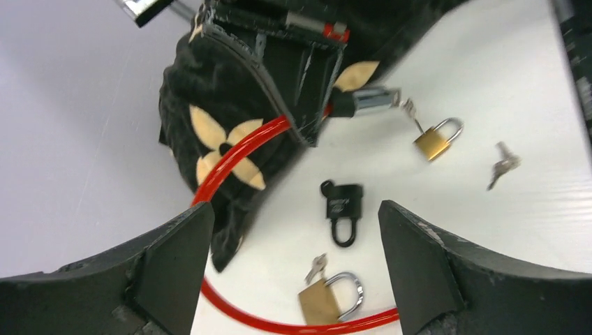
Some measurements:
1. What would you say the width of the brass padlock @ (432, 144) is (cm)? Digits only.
3.2
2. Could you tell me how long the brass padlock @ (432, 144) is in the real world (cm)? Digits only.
6.0
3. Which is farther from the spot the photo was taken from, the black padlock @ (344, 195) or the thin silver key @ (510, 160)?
black padlock
